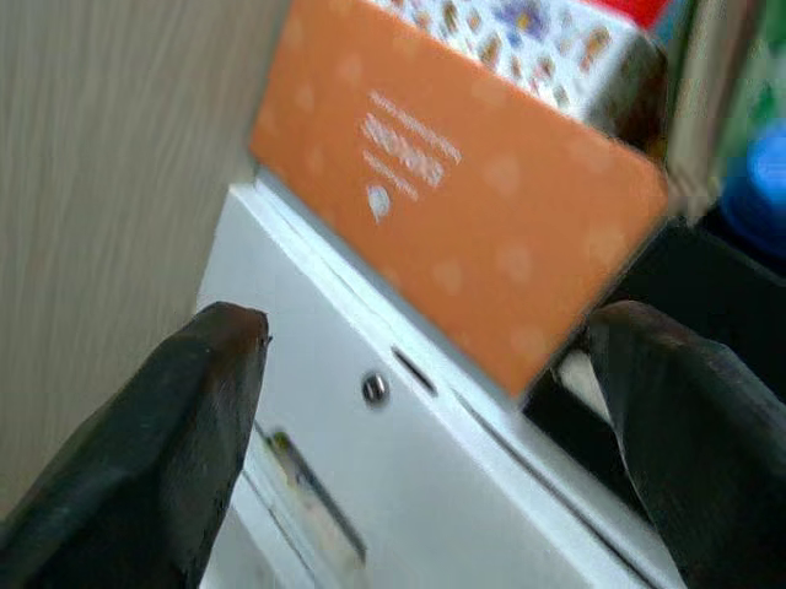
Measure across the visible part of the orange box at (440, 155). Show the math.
Actual size ~ 12.5 cm
Edge pixels: (361, 256), (500, 80)
Size in pixels = sqrt((500 - 361)**2 + (256 - 80)**2) = 224 px
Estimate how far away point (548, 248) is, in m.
0.228
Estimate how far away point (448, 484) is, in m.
0.265
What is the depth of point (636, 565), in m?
0.230
